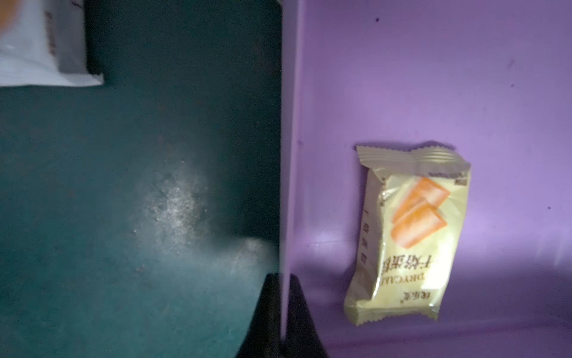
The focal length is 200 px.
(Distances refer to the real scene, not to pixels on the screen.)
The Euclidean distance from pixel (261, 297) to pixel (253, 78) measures 0.089 meters.
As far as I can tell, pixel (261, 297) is 0.079 meters from the camera.
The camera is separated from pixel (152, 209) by 0.102 meters.
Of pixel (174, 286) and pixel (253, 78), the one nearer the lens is pixel (253, 78).
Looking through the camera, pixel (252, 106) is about 0.097 meters away.
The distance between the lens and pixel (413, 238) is 0.091 meters.
